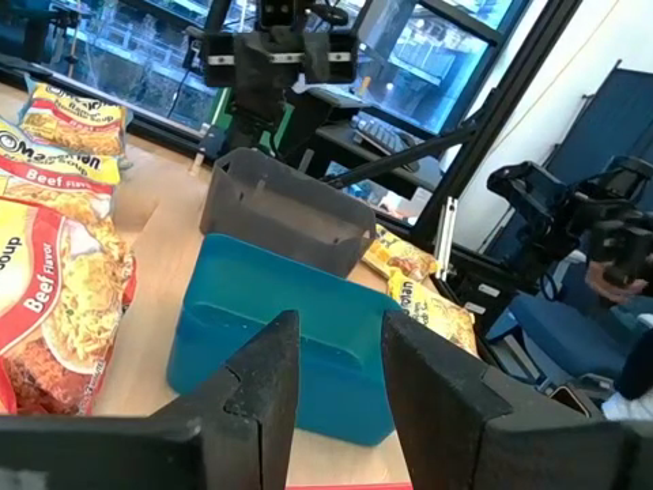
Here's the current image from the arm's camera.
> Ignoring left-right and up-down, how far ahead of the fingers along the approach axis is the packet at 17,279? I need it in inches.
roughly 5.0 in
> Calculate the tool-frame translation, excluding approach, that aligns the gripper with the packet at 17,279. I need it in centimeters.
left: 16.8 cm; down: 4.4 cm
